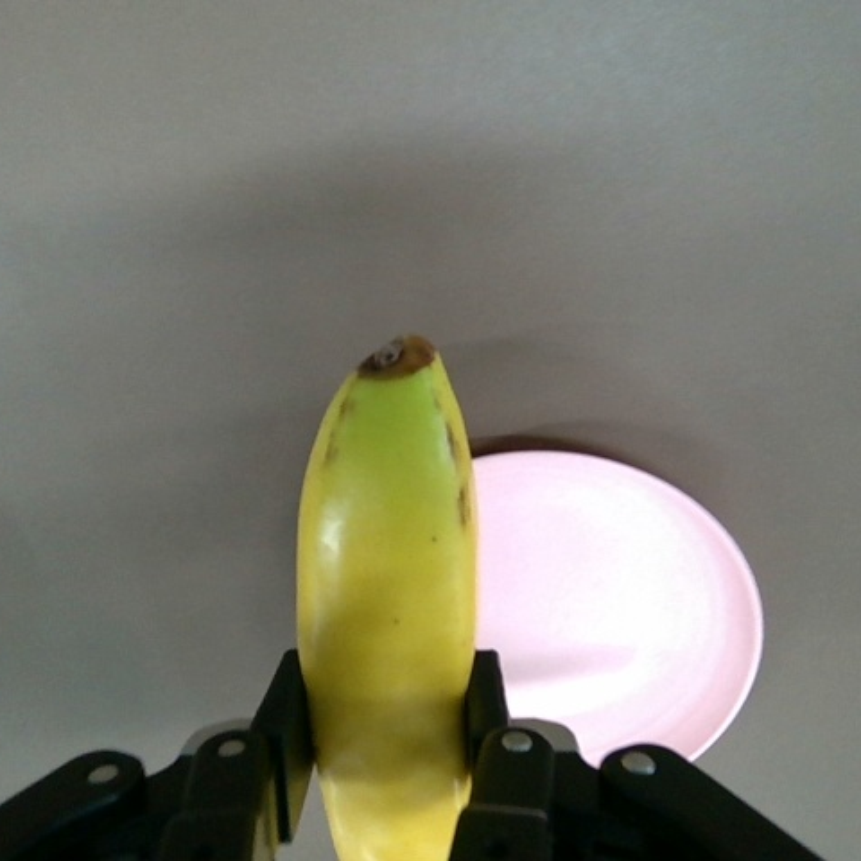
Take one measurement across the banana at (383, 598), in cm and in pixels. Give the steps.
Real size ≈ 3.5 cm
Edges: (298, 598), (474, 598)
Size in pixels = 474 - 298 = 176 px
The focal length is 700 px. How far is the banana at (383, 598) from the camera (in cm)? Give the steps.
Depth = focal length × real size / size in pixels = 700 × 3.5 / 176 = 13.9 cm
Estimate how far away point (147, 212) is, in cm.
26.5
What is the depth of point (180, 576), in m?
0.332
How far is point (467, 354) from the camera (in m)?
0.279
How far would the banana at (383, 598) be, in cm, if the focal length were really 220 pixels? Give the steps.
Depth = focal length × real size / size in pixels = 220 × 3.5 / 176 = 4.4 cm
